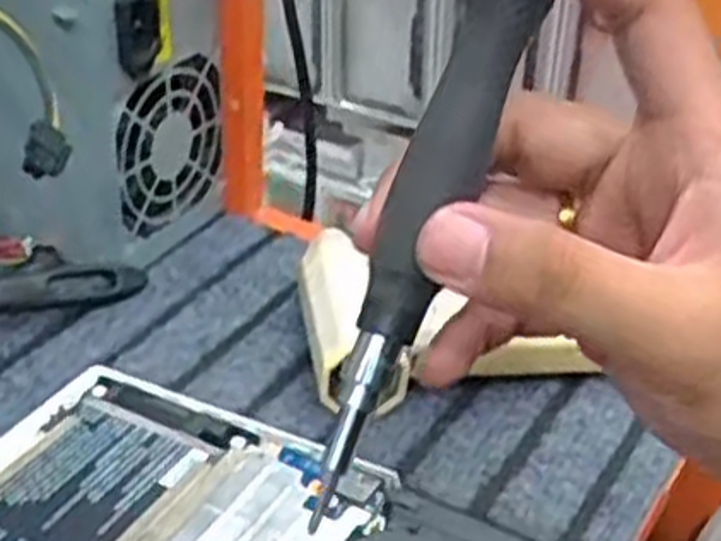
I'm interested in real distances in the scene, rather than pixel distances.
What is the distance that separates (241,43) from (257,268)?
0.354 feet

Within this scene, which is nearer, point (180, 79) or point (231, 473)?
point (231, 473)

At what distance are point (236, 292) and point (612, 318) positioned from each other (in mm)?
316

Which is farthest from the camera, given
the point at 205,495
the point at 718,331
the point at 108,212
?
the point at 108,212

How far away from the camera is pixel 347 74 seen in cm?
114.2

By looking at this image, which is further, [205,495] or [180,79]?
[180,79]

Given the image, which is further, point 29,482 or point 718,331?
point 29,482

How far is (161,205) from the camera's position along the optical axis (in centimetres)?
57.0

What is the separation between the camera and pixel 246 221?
0.610m

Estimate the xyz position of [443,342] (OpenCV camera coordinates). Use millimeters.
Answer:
(21, 19, 302)

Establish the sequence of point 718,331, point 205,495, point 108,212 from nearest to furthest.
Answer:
point 718,331 → point 205,495 → point 108,212

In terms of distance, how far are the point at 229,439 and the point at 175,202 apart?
0.176m

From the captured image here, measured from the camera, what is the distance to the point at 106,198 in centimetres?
54.3

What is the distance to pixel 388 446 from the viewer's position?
0.470 meters

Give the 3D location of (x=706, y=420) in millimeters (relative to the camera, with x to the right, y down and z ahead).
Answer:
(80, 35, 267)

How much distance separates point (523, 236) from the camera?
10.47 inches

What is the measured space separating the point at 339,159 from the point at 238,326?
0.676 m

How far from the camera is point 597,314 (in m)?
0.259

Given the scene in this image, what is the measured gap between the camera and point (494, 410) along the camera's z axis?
48.9 centimetres

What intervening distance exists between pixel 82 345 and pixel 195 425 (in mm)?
96

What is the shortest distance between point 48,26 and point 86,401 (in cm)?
16.0

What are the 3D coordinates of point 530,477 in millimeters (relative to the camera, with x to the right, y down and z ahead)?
(67, 82, 456)

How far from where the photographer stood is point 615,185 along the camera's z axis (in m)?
0.300
